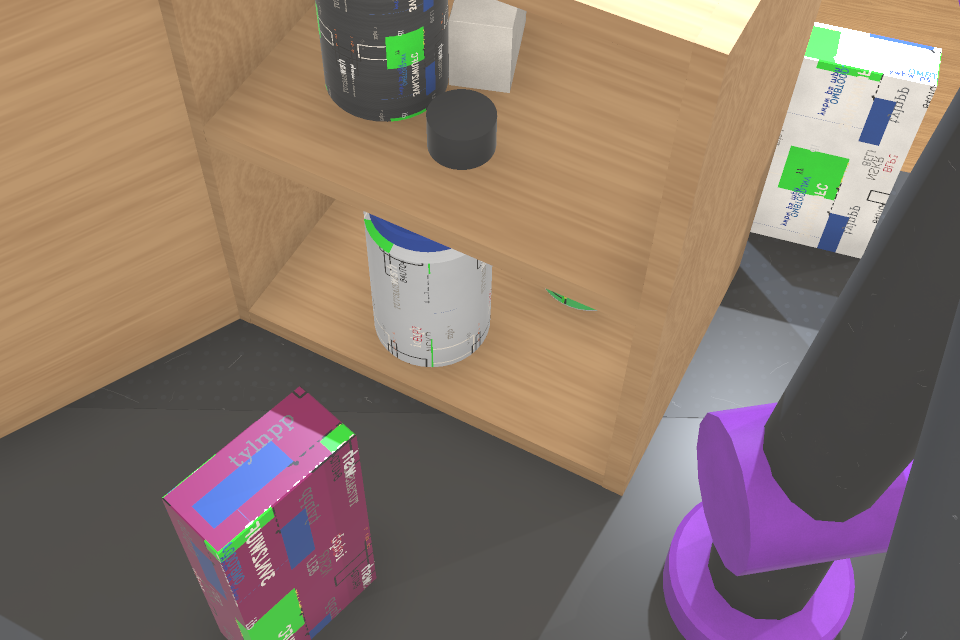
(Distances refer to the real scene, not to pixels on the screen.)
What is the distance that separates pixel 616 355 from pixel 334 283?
0.689ft

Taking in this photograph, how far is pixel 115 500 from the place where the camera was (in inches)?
31.75

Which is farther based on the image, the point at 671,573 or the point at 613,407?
the point at 613,407

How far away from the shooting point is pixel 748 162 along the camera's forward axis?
705mm

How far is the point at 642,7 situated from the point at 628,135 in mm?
217

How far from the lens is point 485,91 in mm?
741

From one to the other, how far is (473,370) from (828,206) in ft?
0.943

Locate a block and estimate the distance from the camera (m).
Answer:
(484, 44), 0.712 m

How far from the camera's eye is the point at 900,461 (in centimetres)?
54.9

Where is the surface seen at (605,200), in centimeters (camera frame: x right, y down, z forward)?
(7.1, -6.7, 69.3)

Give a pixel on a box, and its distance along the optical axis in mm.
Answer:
(278, 524), 619 mm

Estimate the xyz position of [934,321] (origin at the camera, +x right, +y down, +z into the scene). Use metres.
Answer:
(0.163, 0.001, 0.441)

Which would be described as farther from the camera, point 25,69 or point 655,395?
point 655,395

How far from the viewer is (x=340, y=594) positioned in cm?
74.6

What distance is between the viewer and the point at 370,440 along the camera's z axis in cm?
83.5

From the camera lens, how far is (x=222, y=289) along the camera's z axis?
0.851 metres

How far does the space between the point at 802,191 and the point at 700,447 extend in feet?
0.953

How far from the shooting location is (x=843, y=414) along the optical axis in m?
0.523

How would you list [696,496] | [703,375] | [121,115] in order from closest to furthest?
[121,115] → [696,496] → [703,375]
